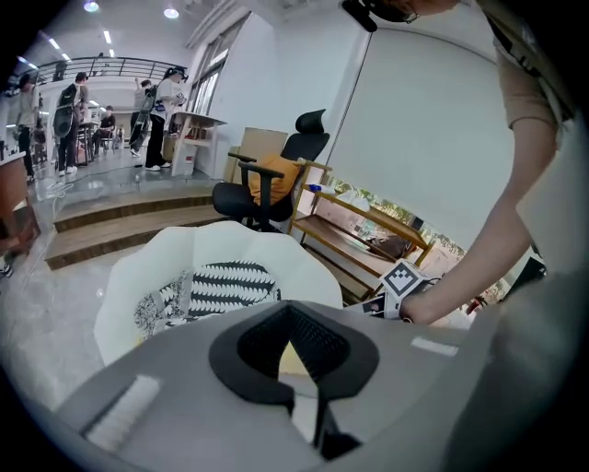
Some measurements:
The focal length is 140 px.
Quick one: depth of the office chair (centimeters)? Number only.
69.7
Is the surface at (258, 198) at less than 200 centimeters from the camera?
yep
